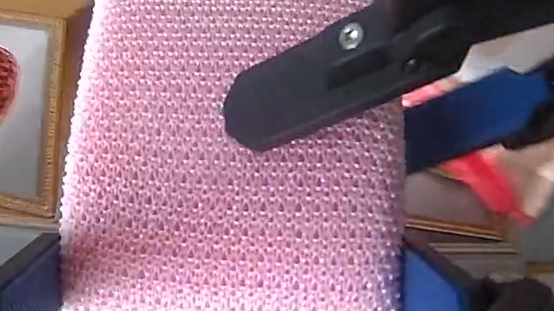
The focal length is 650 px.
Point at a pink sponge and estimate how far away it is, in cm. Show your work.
Location: (230, 160)
Opposite edges: (65, 167), (403, 175)
Size in the image = sqrt((403 - 65)^2 + (175 - 167)^2) = 338 px
Physical size ≈ 7.5 cm
Distance = focal length * physical size / size in the image = 650 * 7.5 / 338 = 14.4 cm
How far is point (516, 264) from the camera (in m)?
0.244
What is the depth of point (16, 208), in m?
0.268
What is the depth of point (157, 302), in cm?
13.2
